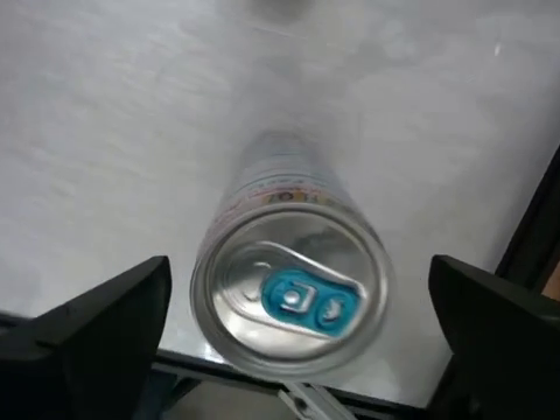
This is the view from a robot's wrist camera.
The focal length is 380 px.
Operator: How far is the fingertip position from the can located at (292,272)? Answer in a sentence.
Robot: The distance from the fingertips to the can located at (292,272) is 1.8 cm.
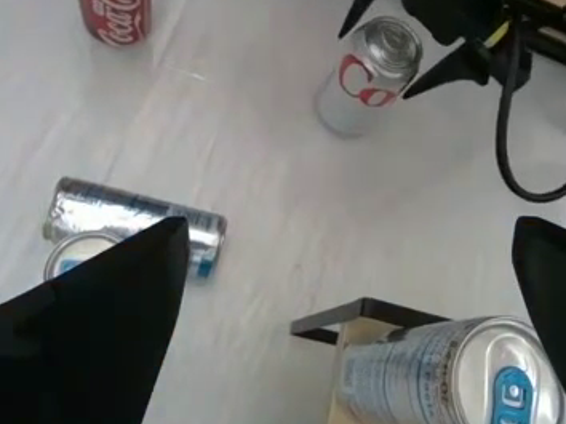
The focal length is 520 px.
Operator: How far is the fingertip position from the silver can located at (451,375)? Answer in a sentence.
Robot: The distance from the fingertips to the silver can located at (451,375) is 10.7 cm.
